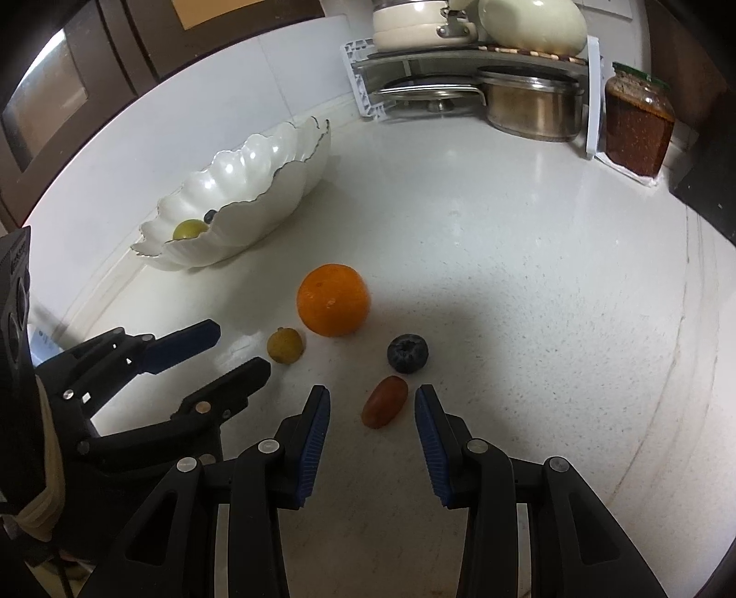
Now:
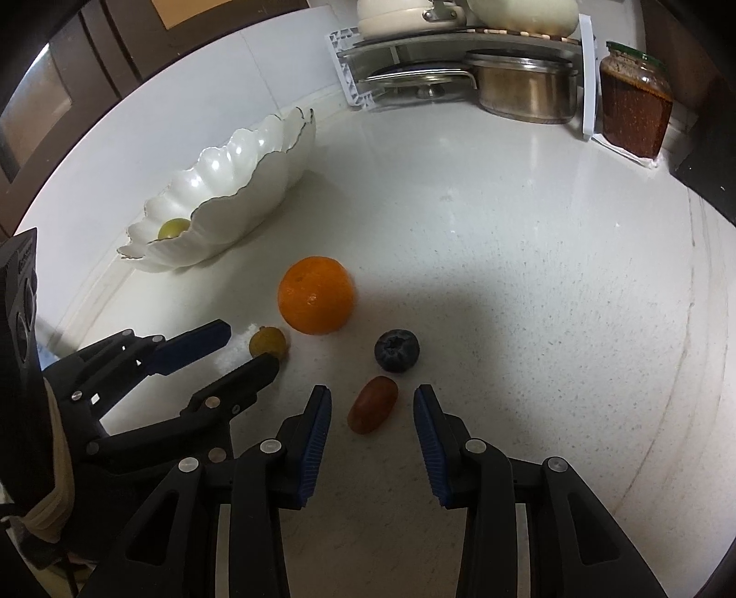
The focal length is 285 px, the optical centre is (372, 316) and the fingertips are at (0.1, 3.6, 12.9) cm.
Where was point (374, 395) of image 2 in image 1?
[386, 393]
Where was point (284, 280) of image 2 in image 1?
[303, 285]
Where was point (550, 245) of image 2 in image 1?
[551, 261]
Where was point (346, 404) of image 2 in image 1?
[359, 401]
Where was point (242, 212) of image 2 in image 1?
[260, 217]
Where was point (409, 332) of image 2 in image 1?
[419, 337]
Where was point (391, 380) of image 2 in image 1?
[402, 380]
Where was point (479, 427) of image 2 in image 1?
[479, 426]
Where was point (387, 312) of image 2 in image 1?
[398, 317]
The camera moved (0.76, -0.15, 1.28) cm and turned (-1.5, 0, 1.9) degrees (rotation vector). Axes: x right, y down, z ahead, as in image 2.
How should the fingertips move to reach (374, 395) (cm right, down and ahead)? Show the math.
In image 1: (386, 393)
Lens distortion: too large to triangulate
Estimated depth ≈ 12.6 cm
Right of the camera = (x - centre x) · depth / focal length = (374 - 372) · 12.6 / 285 = 0.1 cm
Down from the camera = (y - centre y) · depth / focal length = (395 - 316) · 12.6 / 285 = 3.5 cm
Offset = (right, down, depth) - fingertips = (0.1, 3.5, 12.6) - (0.1, 3.6, 12.9) = (0.0, -0.1, -0.3) cm
Is that point where the fingertips would close? yes
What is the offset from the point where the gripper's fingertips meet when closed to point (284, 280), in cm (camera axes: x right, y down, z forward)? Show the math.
In image 1: (303, 285)
Lens distortion: too large to triangulate
Estimated depth ≈ 15.8 cm
Right of the camera ≈ -5.1 cm
Down from the camera ≈ -2.1 cm
Offset = (right, down, depth) - fingertips = (-5.1, -2.1, 15.8) - (0.1, 3.6, 12.9) = (-5.2, -5.7, 2.9) cm
Is that point where the fingertips would close? no
